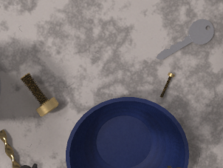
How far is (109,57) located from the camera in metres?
0.221

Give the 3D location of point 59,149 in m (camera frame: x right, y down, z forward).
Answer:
(-0.049, 0.061, 0.231)

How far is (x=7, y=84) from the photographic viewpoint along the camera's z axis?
0.726 ft

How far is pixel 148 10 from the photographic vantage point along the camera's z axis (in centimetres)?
21.6

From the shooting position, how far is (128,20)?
21.7 centimetres

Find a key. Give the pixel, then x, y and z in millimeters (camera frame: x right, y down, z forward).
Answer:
(193, 36), at (68, -39, 217)

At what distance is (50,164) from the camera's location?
232mm

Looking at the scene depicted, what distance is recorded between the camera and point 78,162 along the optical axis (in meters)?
0.209

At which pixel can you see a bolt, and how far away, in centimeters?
[44, 101], 21.2 centimeters

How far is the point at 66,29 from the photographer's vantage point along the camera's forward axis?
0.710 ft

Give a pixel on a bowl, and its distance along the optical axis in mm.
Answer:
(125, 154), 229 mm

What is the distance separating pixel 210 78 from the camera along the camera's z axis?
8.88 inches
